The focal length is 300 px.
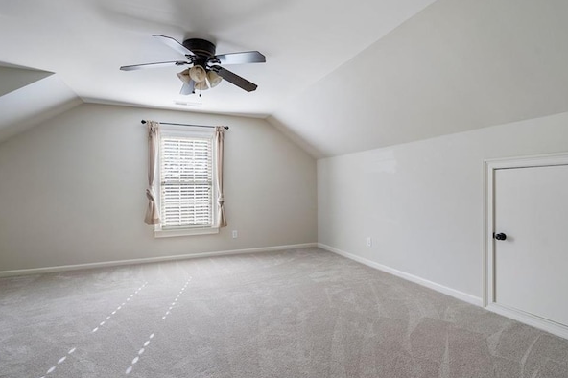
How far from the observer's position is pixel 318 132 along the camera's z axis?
17.2 ft

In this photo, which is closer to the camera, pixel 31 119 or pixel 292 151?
pixel 31 119

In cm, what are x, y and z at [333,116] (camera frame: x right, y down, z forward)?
(75, -110, 450)

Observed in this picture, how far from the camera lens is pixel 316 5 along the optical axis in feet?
7.26

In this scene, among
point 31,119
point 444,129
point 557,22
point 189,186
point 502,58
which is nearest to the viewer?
point 557,22

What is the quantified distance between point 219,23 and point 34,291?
397 centimetres

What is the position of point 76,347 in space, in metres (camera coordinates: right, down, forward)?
(-1.71, 1.31, 2.49)

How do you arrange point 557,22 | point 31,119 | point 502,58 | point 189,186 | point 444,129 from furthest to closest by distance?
1. point 189,186
2. point 31,119
3. point 444,129
4. point 502,58
5. point 557,22

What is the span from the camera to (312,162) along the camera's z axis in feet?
20.9

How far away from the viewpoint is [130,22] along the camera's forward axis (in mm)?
2438

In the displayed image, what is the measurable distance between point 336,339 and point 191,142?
416cm

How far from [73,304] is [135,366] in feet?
5.64

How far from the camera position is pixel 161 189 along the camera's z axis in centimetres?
521

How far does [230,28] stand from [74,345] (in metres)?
2.98

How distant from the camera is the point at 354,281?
407 cm

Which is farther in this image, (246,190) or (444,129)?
(246,190)

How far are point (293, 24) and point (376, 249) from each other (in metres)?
3.55

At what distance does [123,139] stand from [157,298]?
2812 mm

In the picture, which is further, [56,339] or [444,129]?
[444,129]

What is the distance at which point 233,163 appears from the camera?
570 centimetres

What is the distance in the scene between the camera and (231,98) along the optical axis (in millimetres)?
4541

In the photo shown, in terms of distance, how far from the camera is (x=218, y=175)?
5.49m

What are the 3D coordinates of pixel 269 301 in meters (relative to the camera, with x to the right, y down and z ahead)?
(-0.17, 1.29, 3.42)
